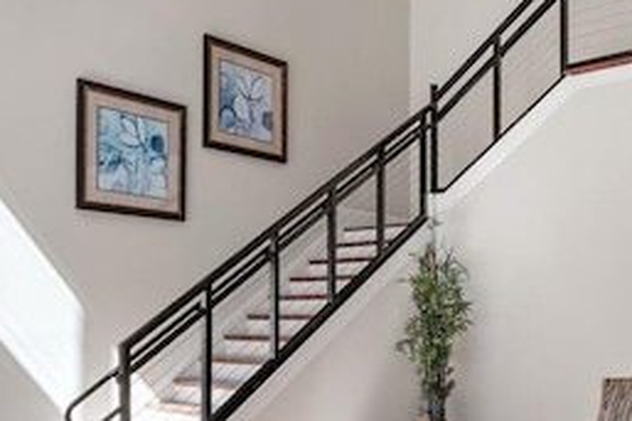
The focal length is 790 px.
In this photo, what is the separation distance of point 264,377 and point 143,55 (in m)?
2.56

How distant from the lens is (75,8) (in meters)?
5.60

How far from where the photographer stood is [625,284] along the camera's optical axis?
5.36 meters

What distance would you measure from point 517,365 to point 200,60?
3384 mm

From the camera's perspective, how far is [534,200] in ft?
19.4

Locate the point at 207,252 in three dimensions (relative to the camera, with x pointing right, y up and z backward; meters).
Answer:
(-0.83, -0.35, -6.27)

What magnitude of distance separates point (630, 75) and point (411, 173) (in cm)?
303

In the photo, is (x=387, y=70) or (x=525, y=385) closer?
(x=525, y=385)

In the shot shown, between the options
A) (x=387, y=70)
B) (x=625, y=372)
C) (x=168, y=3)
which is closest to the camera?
(x=625, y=372)

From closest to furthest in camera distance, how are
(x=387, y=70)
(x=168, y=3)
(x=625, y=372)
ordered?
(x=625, y=372)
(x=168, y=3)
(x=387, y=70)

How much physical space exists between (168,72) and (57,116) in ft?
3.35

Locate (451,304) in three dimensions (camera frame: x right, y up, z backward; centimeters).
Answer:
(103, -71, -586)

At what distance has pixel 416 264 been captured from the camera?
6.23 m

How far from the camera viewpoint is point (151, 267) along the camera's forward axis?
19.3 feet

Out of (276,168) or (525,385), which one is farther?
(276,168)

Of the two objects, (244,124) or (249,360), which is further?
(244,124)

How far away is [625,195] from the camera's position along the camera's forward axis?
5.44m

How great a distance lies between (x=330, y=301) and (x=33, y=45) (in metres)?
2.54

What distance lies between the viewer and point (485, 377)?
19.8ft

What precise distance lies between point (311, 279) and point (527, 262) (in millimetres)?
1790

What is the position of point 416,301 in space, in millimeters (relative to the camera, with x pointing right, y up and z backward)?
(781, -706, -5974)

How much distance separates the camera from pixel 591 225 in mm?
5588

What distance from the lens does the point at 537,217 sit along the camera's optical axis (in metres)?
5.87
